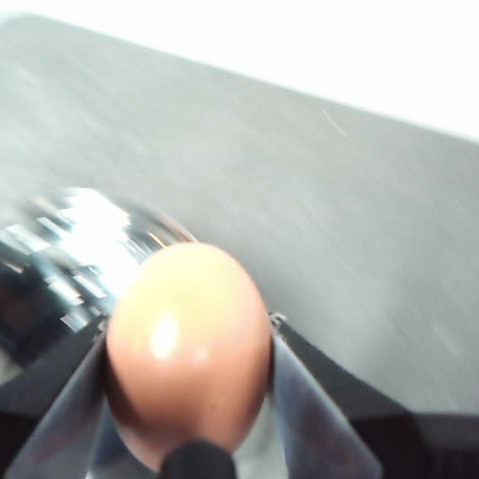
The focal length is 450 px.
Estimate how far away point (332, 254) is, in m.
0.45
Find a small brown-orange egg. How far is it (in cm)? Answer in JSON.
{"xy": [190, 334], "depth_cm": 9.7}
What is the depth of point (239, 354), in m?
0.10
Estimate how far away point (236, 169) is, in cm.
53.5
